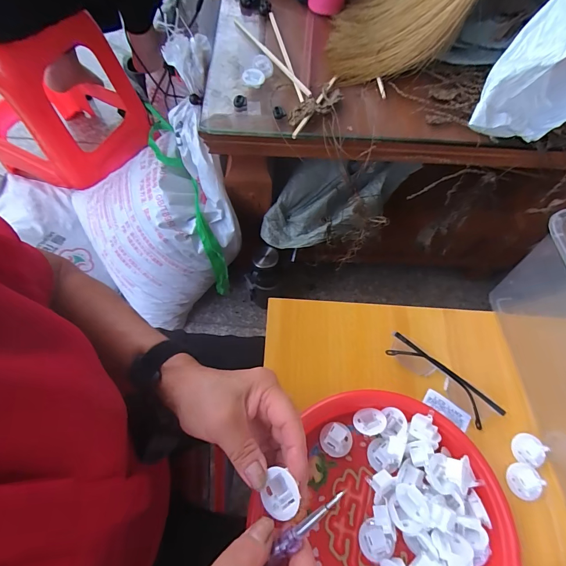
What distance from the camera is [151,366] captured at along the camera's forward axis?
0.302 m

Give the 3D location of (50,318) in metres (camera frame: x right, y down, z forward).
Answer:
(-0.155, 0.024, 0.225)

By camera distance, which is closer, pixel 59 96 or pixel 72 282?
pixel 72 282

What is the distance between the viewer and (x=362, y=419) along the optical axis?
35.2 centimetres

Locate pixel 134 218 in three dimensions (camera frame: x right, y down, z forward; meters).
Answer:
(-0.297, -0.129, 0.672)

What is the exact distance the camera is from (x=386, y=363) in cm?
38.7

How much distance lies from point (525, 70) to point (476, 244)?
0.478 m

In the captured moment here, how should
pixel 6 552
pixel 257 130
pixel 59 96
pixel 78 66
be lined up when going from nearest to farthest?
pixel 6 552 < pixel 257 130 < pixel 78 66 < pixel 59 96

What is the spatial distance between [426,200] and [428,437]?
0.490 meters

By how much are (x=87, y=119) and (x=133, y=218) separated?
2.557ft

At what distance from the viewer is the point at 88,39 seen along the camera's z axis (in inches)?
29.90

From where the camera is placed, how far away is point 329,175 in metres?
0.641

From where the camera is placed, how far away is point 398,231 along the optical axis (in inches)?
29.67

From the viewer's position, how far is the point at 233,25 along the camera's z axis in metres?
0.588

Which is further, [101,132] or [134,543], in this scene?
[101,132]

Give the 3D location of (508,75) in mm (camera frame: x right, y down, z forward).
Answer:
(258, -238, 386)

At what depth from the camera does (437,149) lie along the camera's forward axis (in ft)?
1.657

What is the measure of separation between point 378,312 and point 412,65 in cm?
39.1

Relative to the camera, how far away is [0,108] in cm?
97.1

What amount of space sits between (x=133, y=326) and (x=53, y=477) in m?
0.142

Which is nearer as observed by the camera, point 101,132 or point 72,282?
point 72,282

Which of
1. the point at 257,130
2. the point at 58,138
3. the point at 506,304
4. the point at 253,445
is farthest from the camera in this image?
the point at 58,138

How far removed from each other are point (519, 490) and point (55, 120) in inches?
43.47
